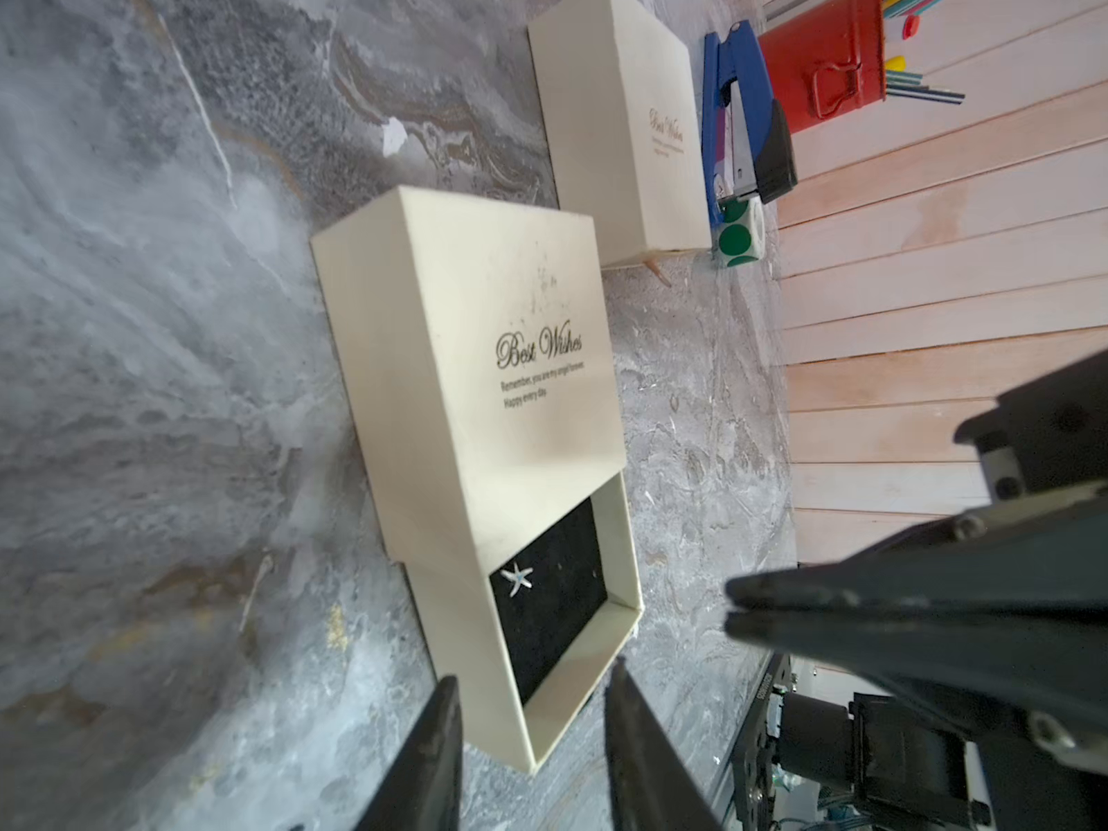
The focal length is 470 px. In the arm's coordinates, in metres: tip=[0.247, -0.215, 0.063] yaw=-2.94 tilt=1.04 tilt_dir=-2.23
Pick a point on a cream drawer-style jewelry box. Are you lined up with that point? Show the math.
Cream drawer-style jewelry box: pixel (479, 345)
Going straight down, the gripper lands at: (393, 643)
Offset right in the picture ~ -0.008 m (measured in the arm's xy plane; from this camera angle, the point appears right of the landing spot)
Offset up in the picture ~ 0.068 m
Picture right, in the arm's axes = (cos(yaw), sin(yaw)) = (cos(-2.94), sin(-2.94)) = (-0.980, -0.200)
Picture up, in the arm's axes = (-sin(yaw), cos(yaw)) = (0.200, -0.980)
Move = offset right * picture right + offset up * picture up = -0.008 * (-0.980, -0.200) + 0.068 * (0.200, -0.980) = (0.021, -0.065) m
New position = tip + move = (0.247, -0.215) + (0.021, -0.065) = (0.268, -0.280) m
Length of the move = sqrt(0.021**2 + (-0.065)**2) = 0.068 m
Lined up (within 0.02 m)? 0.068 >= 0.02, so no
